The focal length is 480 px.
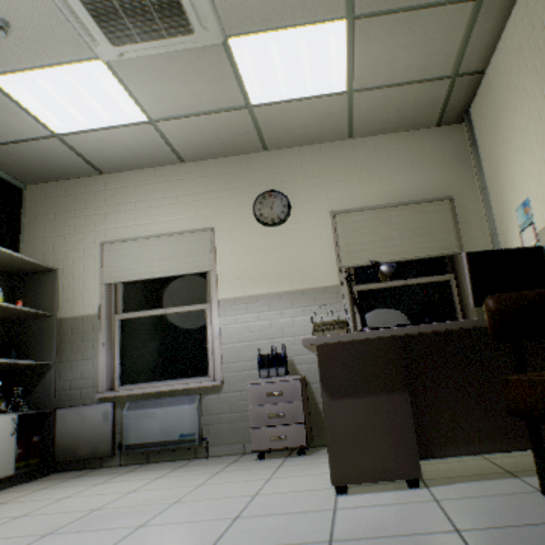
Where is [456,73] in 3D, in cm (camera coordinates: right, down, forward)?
(177, -191, 443)

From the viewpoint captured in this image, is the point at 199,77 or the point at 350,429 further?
the point at 199,77

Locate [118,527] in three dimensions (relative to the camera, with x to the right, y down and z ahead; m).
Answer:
(-0.78, 1.31, 2.64)

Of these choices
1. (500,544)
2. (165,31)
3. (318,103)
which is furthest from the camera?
(318,103)

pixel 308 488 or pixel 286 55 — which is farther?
pixel 286 55

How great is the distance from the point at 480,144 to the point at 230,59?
270 cm

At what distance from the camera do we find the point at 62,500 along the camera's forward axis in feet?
11.9

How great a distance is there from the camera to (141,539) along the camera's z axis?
236 cm

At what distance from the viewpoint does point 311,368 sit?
16.7ft

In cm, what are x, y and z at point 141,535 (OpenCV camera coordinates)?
(-62, 125, 244)

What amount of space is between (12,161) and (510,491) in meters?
5.57

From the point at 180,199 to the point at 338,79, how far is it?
7.72 ft

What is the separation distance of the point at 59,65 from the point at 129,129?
3.49 feet

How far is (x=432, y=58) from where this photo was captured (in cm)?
416

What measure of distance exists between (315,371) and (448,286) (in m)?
1.70

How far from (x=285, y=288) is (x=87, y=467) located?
108 inches

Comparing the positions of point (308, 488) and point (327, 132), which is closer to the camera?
point (308, 488)

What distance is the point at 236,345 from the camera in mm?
5269

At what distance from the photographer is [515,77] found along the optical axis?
378 cm

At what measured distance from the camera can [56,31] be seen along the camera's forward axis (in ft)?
11.7

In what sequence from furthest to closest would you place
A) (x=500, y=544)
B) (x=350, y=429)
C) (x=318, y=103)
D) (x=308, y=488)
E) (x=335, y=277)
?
(x=335, y=277), (x=318, y=103), (x=308, y=488), (x=350, y=429), (x=500, y=544)

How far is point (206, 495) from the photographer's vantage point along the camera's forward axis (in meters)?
3.18

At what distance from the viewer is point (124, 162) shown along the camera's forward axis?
18.7 feet
